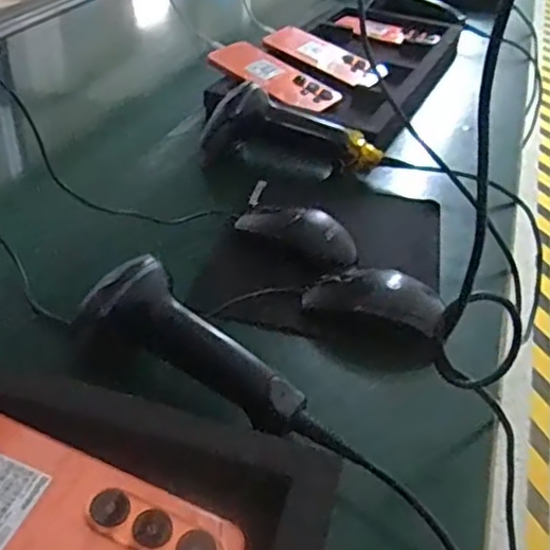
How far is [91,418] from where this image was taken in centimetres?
31.2

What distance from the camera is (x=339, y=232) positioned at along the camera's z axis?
22.80 inches

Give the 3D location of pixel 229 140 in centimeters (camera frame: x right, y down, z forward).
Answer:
(-5.0, -14.6, 71.5)

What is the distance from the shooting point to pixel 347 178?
71.8cm

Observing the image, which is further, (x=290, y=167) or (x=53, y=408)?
(x=290, y=167)

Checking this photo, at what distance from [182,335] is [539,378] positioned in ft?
4.26

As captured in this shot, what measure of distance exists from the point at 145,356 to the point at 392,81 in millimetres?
632

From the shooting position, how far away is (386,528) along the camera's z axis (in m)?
0.41

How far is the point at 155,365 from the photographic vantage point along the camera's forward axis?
0.43m

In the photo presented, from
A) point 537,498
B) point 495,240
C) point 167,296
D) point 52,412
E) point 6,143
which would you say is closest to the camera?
point 52,412

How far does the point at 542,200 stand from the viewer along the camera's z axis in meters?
2.18

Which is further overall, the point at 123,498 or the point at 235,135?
the point at 235,135

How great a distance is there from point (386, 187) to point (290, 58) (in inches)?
11.66

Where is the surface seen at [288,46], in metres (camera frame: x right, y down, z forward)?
(0.019, -0.323, 0.933)

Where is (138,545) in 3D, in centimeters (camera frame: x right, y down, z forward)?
(-5.6, 11.1, 27.0)

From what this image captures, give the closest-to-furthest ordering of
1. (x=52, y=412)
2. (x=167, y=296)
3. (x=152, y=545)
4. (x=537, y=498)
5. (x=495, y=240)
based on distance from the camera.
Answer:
(x=152, y=545), (x=52, y=412), (x=167, y=296), (x=495, y=240), (x=537, y=498)

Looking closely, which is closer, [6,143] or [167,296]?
[167,296]

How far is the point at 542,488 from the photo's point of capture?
4.290 feet

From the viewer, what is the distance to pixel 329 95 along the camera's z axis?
32.81 inches

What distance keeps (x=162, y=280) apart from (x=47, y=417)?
14.7 centimetres

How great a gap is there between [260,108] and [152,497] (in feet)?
1.64

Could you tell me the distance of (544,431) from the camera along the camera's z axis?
142.0 centimetres

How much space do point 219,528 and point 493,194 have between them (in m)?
0.54
